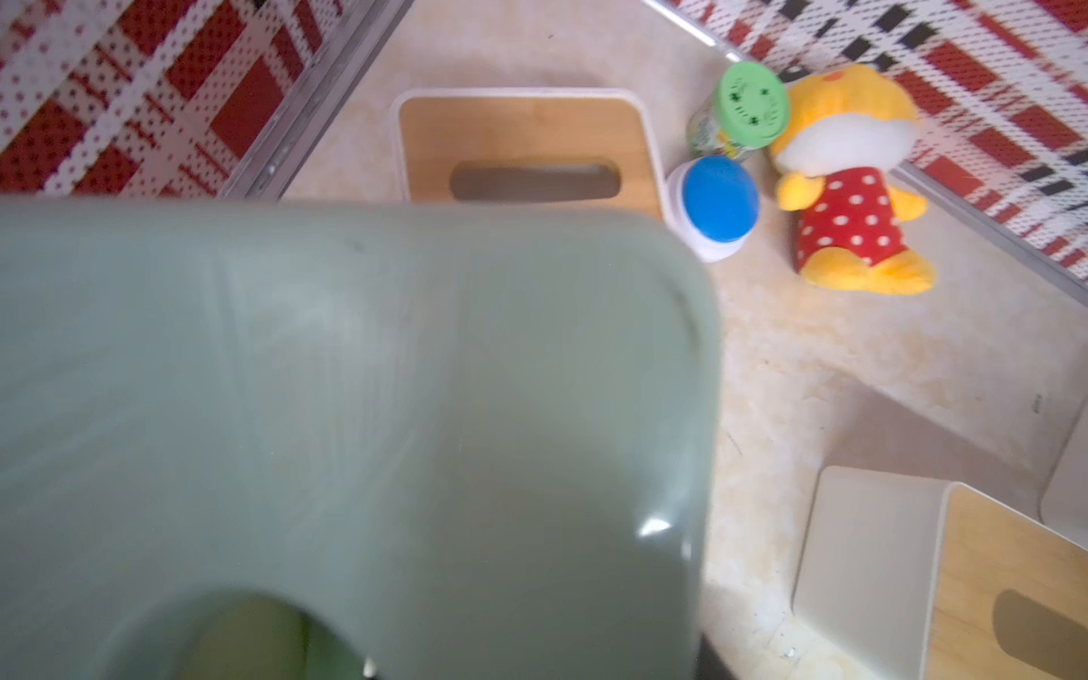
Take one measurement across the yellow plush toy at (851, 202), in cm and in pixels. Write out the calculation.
Actual span ≈ 17.4 cm
Endpoints: (836, 70), (861, 289)
Span in the image = √((861 - 836)² + (289 - 70)²) = 220 px
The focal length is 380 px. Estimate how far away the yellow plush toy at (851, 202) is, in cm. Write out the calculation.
Depth = focal length · actual span / span in the image = 380 · 17.4 / 220 = 30.1 cm
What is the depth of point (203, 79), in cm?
25.6
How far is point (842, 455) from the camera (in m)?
0.35
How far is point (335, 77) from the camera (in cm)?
31.6
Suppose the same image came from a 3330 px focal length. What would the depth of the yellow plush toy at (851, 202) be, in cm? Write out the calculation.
Depth = focal length · actual span / span in the image = 3330 · 17.4 / 220 = 263.4 cm
